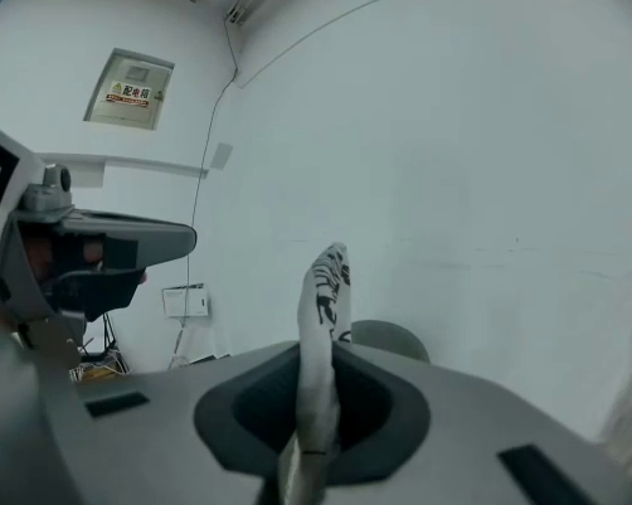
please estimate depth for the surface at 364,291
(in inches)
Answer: 24.6 inches
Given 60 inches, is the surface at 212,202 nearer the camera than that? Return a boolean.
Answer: True
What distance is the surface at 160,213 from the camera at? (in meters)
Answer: 0.997 meters
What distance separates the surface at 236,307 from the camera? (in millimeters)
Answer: 1163 millimeters
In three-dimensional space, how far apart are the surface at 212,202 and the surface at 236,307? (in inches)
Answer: 30.4 inches
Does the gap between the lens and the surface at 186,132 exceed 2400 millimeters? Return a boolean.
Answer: False
